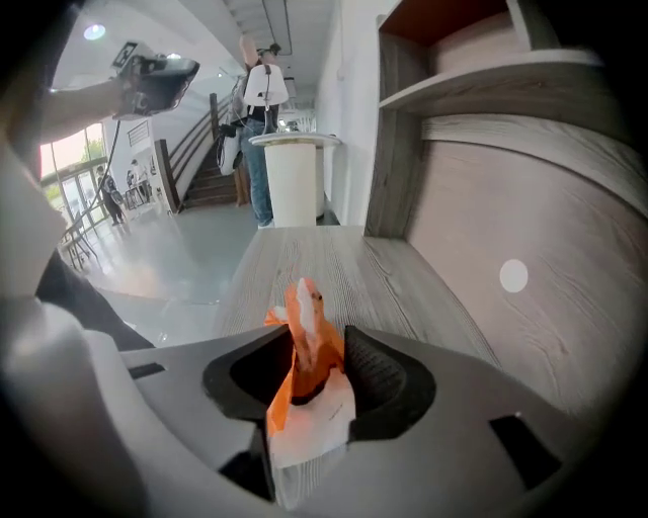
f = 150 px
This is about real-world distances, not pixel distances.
The distance separating the point at (257, 291) and the point at (359, 212) is roughly 0.731 m.
The depth at the point at (214, 143) is 3.041 m.
Out of the point at (242, 344) and the point at (257, 291), closest to the camera is the point at (242, 344).
The point at (403, 261) lies at a distance from the point at (218, 177) of about 3.372 m.
Of the point at (359, 212) and the point at (403, 261), nearest the camera position is the point at (403, 261).
The distance from the camera to the point at (218, 177) comes out to 2.446 m.
The Euclidean distance from the point at (214, 143) to the point at (242, 344) measures 5.067 m.
Along the camera's viewing axis, the point at (333, 203) is 1.676 m out.
